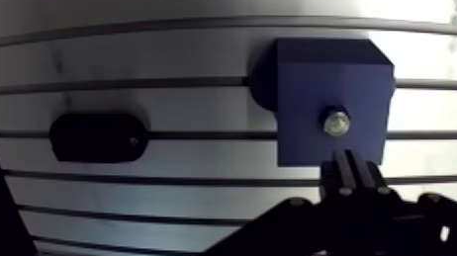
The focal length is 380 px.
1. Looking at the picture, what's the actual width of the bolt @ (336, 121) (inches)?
0.7 inches
